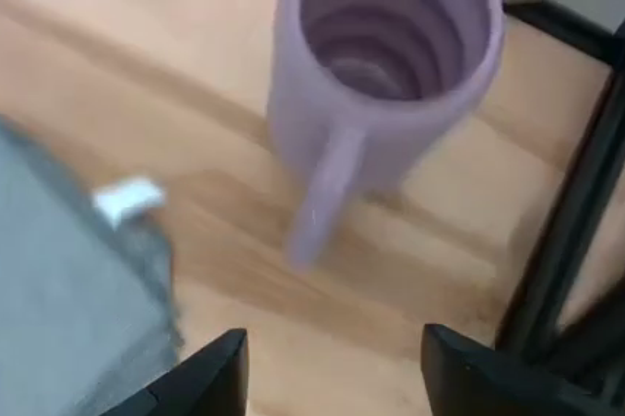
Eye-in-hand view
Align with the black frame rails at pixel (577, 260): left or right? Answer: right
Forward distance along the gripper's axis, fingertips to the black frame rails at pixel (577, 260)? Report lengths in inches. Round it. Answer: 6
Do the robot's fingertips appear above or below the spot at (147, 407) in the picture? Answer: Above
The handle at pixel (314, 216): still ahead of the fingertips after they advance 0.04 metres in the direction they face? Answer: Yes
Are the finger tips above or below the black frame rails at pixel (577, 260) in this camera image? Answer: Below
